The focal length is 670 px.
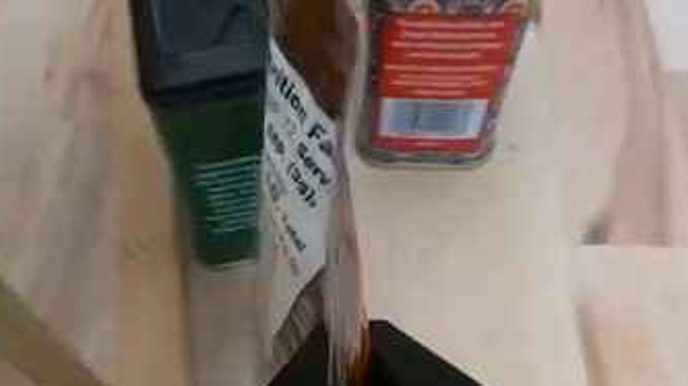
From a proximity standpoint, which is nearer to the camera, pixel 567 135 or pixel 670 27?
pixel 567 135

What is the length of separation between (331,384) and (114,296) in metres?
0.150

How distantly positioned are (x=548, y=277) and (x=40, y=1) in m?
0.239

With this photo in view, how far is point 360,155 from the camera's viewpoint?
0.243 m

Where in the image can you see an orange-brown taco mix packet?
(306, 137)

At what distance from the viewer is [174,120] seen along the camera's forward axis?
0.504 feet

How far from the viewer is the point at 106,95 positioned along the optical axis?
0.260m

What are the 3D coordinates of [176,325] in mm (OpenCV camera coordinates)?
(-53, 42, 206)

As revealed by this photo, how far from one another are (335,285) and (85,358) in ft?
0.433

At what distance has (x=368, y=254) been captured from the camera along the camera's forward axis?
22.3 centimetres

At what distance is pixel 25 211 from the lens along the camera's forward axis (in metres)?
0.228

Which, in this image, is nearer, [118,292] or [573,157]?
[118,292]

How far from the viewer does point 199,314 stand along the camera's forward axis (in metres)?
0.208

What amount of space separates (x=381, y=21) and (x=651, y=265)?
0.119 m

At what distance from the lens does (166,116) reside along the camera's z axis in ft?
0.499

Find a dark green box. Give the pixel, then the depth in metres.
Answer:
(197,75), 0.148 metres

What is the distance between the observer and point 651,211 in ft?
0.773

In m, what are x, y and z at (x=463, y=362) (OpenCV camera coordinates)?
(0.036, 0.051, 0.203)

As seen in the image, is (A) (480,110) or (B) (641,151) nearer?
(A) (480,110)
